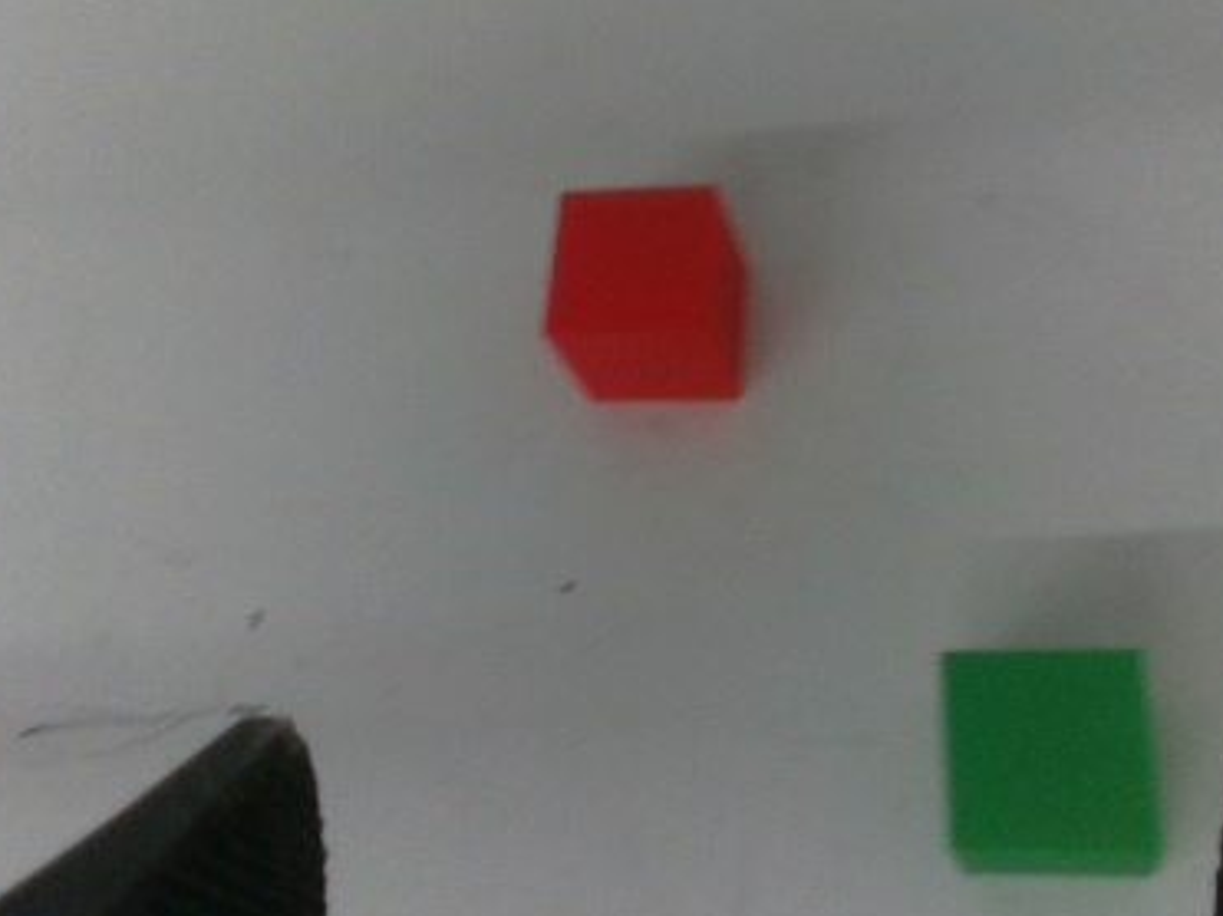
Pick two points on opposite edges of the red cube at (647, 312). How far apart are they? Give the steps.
Physical size ≈ 6.7 cm
Edges: (647, 189), (647, 403)
Size in the image = 403 - 189 = 214 px
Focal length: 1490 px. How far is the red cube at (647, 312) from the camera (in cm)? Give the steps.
Distance = focal length × physical size / size in the image = 1490 × 6.7 / 214 = 46.6 cm
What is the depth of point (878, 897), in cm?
39.6
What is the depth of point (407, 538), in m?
0.48
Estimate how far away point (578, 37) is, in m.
0.54
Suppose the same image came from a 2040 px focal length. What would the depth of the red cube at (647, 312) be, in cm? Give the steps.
Distance = focal length × physical size / size in the image = 2040 × 6.7 / 214 = 63.9 cm
